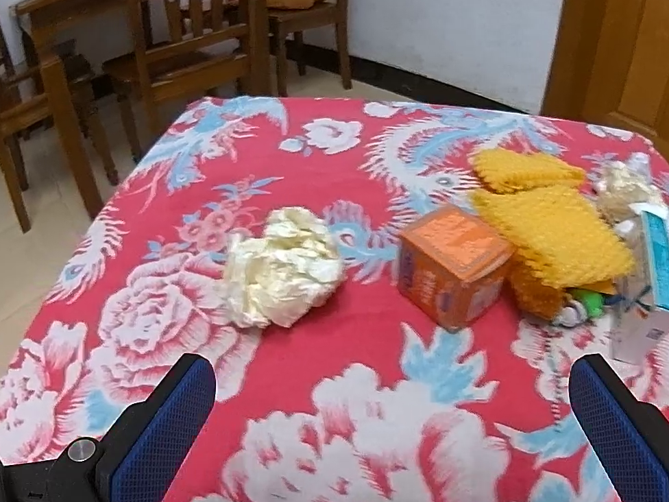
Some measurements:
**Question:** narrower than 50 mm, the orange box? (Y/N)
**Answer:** N

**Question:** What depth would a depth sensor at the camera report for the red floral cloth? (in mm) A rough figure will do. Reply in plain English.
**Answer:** About 165 mm from the camera.

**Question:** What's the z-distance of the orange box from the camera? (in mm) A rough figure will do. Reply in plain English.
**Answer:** Estimated at 212 mm.

